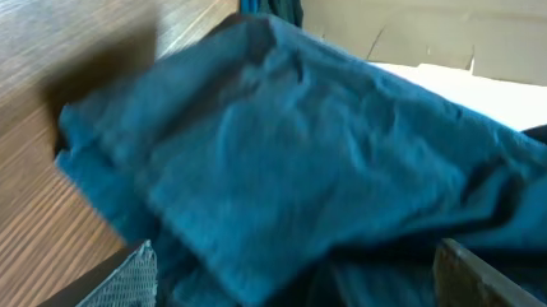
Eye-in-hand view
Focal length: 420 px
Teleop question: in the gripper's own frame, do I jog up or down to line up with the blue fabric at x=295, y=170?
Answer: down
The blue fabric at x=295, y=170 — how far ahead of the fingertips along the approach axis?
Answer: roughly 13.0cm
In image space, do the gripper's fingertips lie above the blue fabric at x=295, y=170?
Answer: no
